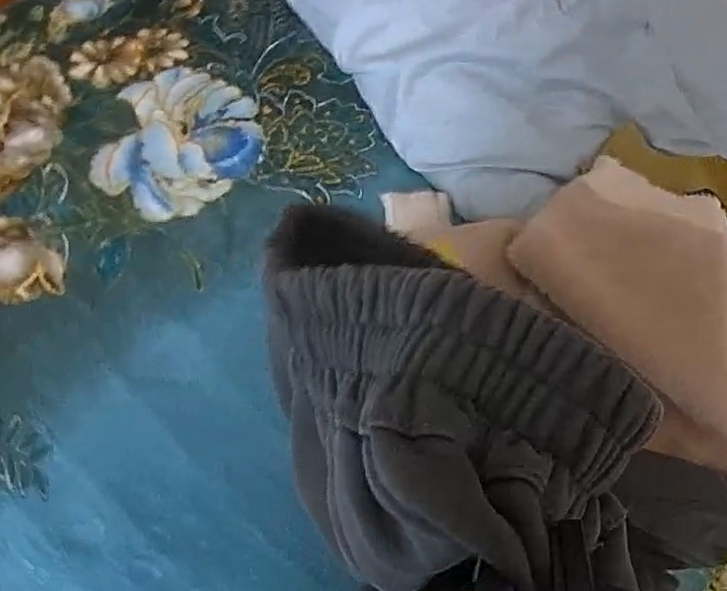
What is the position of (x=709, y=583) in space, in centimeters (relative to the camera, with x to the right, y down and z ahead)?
(39.8, 34.1, 56.8)

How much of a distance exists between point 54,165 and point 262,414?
35.4cm

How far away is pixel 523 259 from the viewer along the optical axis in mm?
555

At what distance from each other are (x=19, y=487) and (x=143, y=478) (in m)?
0.12

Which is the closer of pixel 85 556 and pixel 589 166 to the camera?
pixel 85 556

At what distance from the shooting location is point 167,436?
0.51 meters

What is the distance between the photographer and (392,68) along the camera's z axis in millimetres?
663

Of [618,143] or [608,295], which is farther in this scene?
[618,143]

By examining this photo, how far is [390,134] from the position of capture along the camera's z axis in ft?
2.30

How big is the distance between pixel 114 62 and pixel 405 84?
14.09 inches

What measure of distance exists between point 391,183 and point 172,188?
0.817 ft

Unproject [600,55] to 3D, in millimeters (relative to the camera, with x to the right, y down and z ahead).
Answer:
(291, -326, 709)

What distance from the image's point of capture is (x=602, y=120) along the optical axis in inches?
27.42

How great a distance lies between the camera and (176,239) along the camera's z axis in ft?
1.95

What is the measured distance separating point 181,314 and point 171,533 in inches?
7.86

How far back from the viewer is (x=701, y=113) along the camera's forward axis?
0.88 meters

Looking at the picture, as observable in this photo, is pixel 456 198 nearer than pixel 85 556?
No

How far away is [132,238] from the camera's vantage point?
0.58 meters

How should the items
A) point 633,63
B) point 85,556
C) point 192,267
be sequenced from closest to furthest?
point 85,556 < point 192,267 < point 633,63

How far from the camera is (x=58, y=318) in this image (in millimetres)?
525

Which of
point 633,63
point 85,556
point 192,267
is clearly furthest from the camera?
point 633,63

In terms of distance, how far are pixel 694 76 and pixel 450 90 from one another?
1.898 ft

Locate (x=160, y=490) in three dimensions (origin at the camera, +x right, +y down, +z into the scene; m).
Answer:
(-0.184, 0.160, 0.489)
